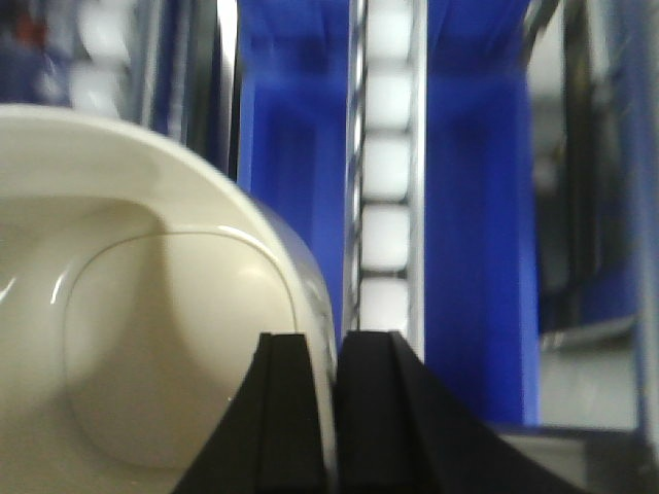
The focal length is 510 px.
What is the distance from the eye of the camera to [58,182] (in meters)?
0.148

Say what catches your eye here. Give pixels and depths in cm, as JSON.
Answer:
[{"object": "bin", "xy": [154, 341], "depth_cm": 17.0}]

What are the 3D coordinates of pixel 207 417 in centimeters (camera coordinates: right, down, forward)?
(-3.9, 5.9, 16.3)

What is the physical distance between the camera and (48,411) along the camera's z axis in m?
0.167

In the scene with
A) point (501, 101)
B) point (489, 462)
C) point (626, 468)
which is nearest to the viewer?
point (489, 462)

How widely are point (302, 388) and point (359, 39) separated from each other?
21.8 centimetres

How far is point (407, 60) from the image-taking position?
265mm

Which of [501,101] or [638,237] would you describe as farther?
[501,101]

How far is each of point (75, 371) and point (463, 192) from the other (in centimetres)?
61.9

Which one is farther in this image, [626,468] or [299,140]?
[299,140]

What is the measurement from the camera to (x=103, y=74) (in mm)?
265

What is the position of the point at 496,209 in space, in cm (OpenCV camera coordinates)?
(23.2, -3.0, 70.9)

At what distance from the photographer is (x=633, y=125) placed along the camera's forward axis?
0.271 m

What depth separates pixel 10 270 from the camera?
0.165 metres

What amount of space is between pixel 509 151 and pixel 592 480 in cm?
52.5

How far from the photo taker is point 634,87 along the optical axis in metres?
0.272

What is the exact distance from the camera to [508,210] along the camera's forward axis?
714mm

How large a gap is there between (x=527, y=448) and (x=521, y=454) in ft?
0.774
